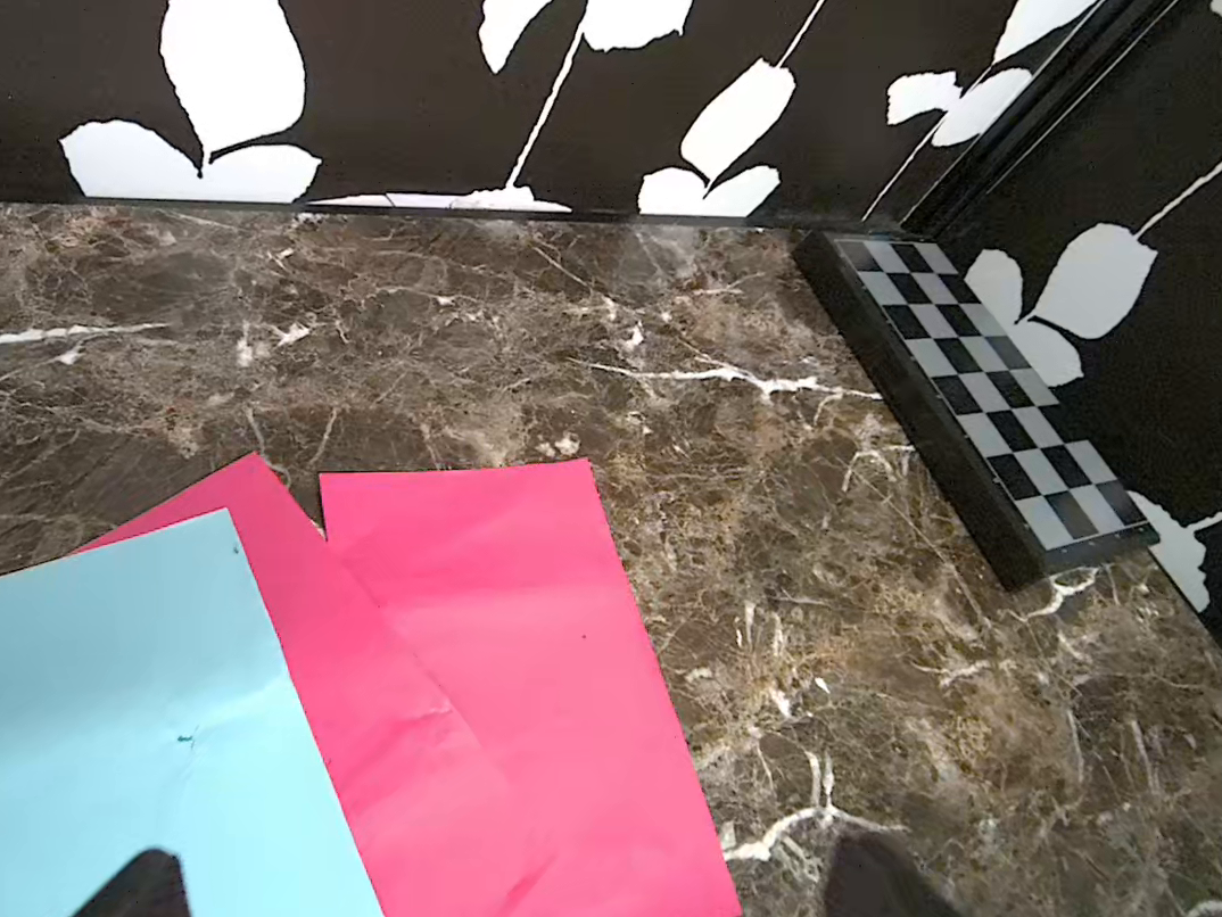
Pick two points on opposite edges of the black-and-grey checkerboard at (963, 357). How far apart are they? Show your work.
Actual size ≈ 25.7 cm
Opposite edges: (876, 240), (1098, 536)
Size in pixels = √((1098 - 876)² + (536 - 240)²) = 370 px
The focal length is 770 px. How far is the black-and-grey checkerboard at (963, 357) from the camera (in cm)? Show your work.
Depth = focal length × actual size / size in pixels = 770 × 25.7 / 370 = 53.5 cm
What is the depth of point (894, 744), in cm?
39.6
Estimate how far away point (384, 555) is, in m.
0.354
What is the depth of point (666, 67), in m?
0.511
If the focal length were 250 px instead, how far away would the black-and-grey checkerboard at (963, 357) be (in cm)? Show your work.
Depth = focal length × actual size / size in pixels = 250 × 25.7 / 370 = 17.4 cm
